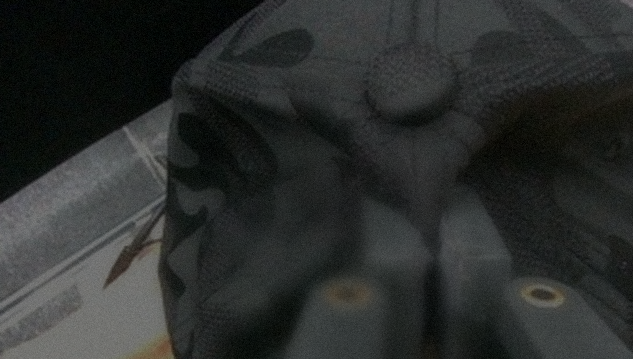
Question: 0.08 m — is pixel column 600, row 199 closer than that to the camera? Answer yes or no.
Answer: no

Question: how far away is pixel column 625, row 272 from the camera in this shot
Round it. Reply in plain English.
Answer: I'd estimate 0.11 m.

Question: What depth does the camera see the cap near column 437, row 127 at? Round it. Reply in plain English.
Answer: Roughly 0.10 m.

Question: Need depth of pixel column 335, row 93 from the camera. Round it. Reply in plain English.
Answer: The depth is 0.11 m.

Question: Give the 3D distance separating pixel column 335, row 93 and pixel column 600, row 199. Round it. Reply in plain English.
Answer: I get 0.07 m.

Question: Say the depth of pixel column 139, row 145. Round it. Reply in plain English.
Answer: Estimated at 1.64 m.

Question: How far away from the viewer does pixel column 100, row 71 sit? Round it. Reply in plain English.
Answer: The depth is 1.37 m.

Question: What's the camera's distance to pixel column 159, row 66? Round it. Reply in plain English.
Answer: It's about 1.45 m away.

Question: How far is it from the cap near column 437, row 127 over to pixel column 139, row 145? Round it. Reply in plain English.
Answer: roughly 1.66 m

